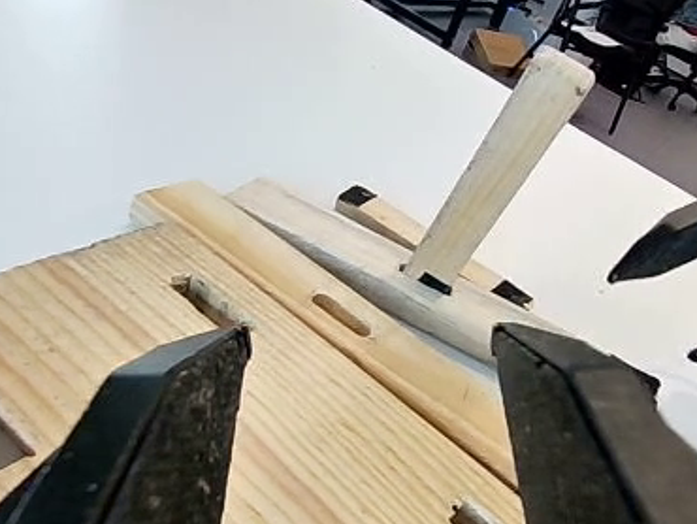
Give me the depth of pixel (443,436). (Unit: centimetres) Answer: Pixel (443,436) lies at roughly 21.4 centimetres from the camera.
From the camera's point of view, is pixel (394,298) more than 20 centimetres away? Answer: yes
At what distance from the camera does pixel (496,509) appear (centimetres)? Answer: The z-distance from the camera to pixel (496,509) is 19.4 centimetres.
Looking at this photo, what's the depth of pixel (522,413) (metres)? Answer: Pixel (522,413) is at a depth of 0.084 metres.
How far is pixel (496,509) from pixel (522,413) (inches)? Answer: The vector from pixel (496,509) to pixel (522,413) has a length of 5.1 inches.
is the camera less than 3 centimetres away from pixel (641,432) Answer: no
